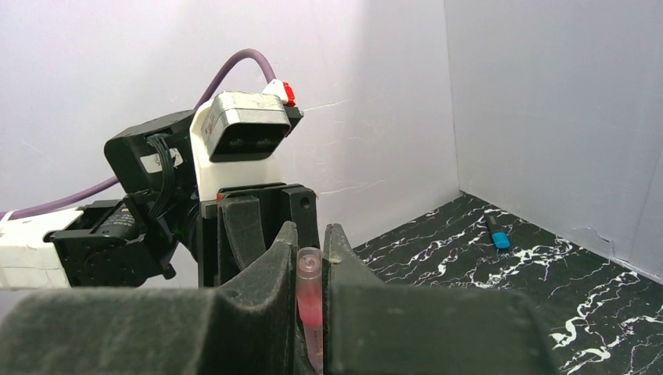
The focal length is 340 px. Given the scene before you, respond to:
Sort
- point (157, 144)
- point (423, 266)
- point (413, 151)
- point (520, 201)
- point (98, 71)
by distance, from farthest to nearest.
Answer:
point (413, 151) → point (520, 201) → point (423, 266) → point (98, 71) → point (157, 144)

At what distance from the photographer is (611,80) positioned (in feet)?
1.632

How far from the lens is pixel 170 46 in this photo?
1.798 ft

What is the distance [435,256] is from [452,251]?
0.121ft

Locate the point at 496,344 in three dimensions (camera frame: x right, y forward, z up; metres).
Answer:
(0.015, 0.030, -0.014)

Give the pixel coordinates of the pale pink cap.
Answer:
(309, 293)

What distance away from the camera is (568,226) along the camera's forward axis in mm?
645

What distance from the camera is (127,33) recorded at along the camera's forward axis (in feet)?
1.707

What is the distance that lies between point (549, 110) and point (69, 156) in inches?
32.38

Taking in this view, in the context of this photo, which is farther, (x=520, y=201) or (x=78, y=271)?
(x=520, y=201)

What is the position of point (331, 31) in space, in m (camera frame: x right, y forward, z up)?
(-0.002, 0.643, 0.304)

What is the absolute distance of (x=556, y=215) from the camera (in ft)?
2.181

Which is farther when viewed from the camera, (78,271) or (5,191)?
(5,191)

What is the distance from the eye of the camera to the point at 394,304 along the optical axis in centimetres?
3.3

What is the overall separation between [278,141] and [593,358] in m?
0.519

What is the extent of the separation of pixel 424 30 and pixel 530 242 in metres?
0.488

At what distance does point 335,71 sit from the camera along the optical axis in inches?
26.48

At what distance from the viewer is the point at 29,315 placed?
32 mm
